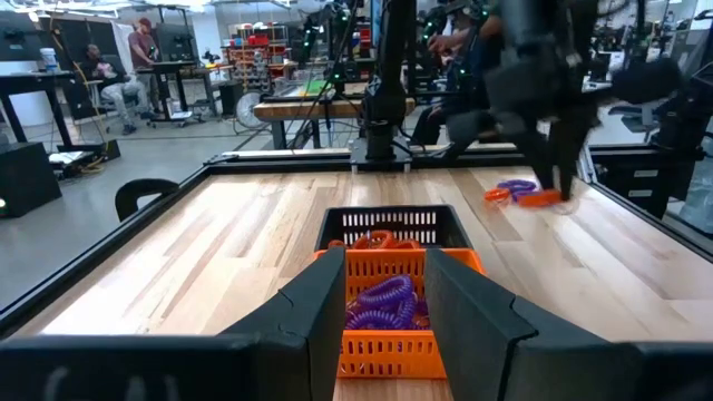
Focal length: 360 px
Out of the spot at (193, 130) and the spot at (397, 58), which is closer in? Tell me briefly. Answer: Going with the spot at (397, 58).
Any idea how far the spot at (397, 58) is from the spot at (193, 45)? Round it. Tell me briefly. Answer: approx 4.45 metres
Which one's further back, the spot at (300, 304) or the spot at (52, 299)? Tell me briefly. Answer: The spot at (52, 299), it's more distant.
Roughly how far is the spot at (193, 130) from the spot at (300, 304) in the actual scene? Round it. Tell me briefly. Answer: Just about 4.73 metres.
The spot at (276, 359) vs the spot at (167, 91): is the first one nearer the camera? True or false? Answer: True
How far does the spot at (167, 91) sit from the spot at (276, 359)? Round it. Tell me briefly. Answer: They're about 5.00 metres apart.
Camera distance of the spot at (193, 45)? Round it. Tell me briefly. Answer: I'd say 4.26 metres.
